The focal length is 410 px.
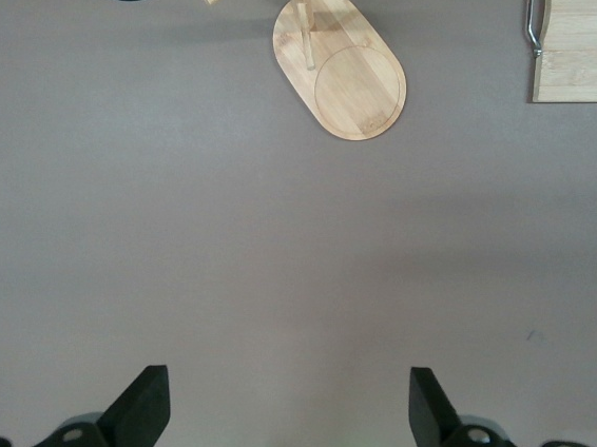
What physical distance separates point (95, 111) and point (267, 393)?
0.521 metres

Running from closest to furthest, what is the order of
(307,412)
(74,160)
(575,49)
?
(575,49), (74,160), (307,412)

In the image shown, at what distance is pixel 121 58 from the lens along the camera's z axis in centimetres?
60.4

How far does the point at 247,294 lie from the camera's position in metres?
0.654

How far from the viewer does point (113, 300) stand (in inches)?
26.40

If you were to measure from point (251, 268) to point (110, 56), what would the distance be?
37.2 cm

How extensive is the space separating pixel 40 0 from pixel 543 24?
70.2 cm

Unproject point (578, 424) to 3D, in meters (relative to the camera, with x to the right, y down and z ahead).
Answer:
(0.474, 0.340, 0.658)

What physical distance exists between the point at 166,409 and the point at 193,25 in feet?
1.870

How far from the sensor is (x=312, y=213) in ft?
2.050

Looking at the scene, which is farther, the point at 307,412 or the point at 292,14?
the point at 307,412

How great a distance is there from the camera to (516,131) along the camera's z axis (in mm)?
584

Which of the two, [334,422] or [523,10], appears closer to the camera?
[523,10]

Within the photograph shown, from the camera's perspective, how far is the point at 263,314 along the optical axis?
658 mm

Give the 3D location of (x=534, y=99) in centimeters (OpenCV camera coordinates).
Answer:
(33.4, -17.6, 56.8)

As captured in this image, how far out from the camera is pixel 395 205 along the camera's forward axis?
24.18 inches

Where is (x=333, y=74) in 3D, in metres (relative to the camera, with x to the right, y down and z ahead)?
(0.050, -0.210, 0.579)

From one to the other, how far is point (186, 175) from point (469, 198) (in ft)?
1.408

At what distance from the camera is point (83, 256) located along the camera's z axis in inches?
26.01

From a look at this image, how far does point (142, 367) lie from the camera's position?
689 millimetres

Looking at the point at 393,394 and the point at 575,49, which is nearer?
the point at 575,49

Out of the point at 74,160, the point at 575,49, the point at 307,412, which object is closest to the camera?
the point at 575,49

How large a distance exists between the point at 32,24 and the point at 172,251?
378 millimetres
